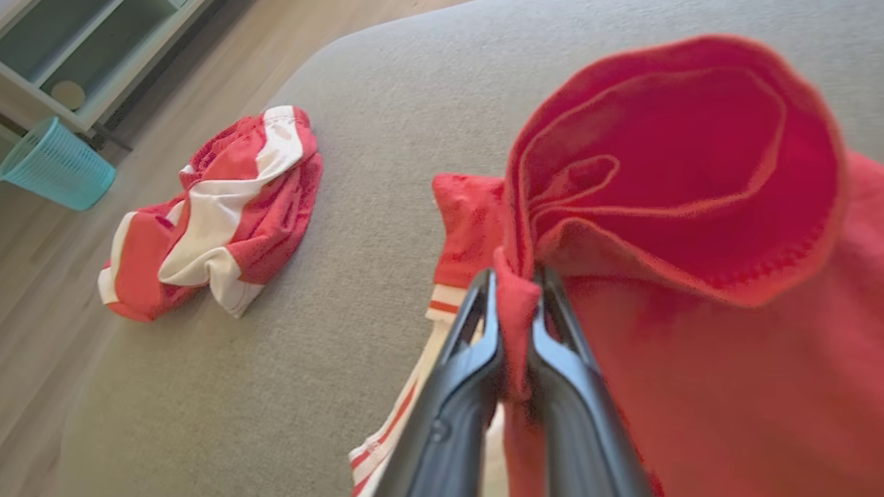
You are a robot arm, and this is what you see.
Before the grasp: does the teal bin at pixel (55, 163) fit within a 0.5 feet grip aperture? no
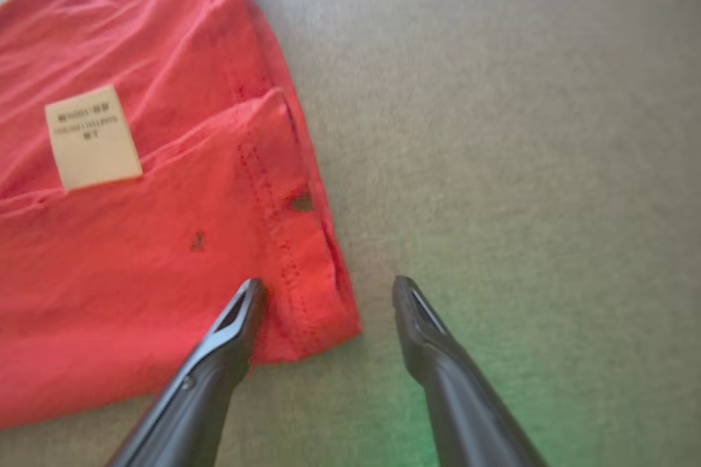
Before the grasp: does the white label at pixel (93, 138) fit within a 0.039 feet grip aperture? no
